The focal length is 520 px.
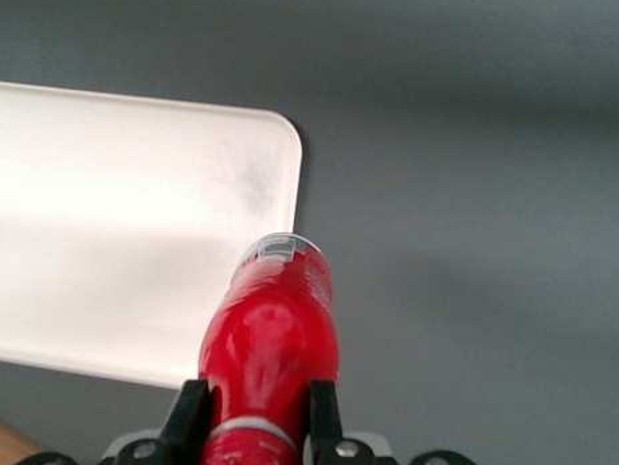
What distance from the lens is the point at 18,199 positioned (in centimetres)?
48.6

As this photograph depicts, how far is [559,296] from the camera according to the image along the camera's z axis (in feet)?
1.581

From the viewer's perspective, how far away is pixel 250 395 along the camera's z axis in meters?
0.142

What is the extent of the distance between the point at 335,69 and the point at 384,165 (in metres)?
0.096

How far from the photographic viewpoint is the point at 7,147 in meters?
0.478

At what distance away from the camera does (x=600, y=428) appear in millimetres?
499

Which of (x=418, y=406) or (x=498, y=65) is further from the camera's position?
(x=418, y=406)

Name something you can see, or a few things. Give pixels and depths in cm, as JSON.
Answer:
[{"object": "tray", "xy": [50, 218], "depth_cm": 48.7}, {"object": "bottle", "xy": [267, 346], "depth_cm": 15.8}]

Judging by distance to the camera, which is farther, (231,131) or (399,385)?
(399,385)

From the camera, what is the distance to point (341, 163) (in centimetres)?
47.1

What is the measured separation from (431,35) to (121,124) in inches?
11.40

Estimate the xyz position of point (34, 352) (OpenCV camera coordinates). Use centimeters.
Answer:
(-27.9, 12.2, 50.9)

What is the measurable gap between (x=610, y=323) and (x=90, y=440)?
519mm

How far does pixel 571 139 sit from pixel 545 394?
237mm

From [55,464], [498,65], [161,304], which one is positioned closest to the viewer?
[55,464]

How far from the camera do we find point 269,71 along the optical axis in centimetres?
46.1

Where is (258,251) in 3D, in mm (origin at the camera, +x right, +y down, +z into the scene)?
(-25, 10, 253)

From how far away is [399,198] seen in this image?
0.474 m
